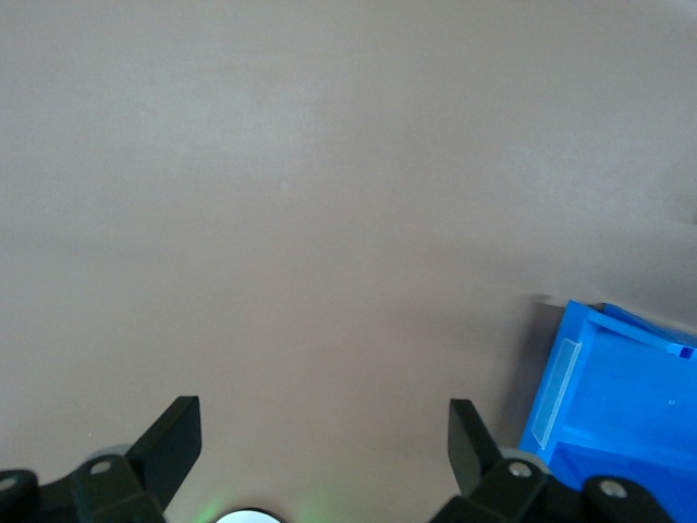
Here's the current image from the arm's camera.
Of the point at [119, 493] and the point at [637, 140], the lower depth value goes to the point at [119, 493].
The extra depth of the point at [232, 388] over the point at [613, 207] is 0.08 m.
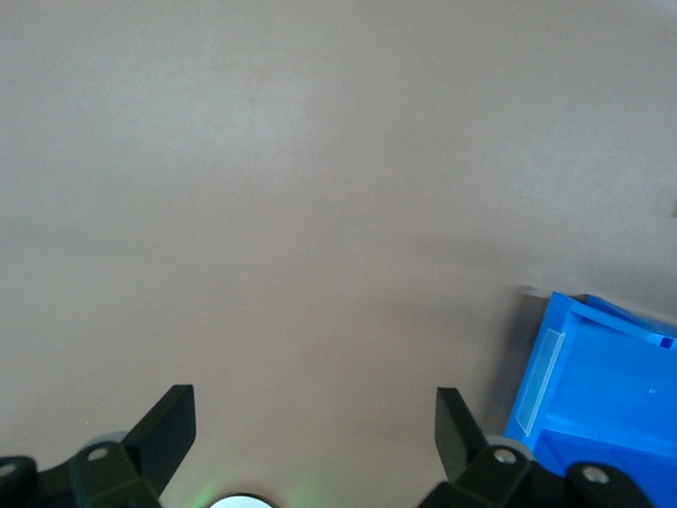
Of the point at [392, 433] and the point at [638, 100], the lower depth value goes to the point at [638, 100].
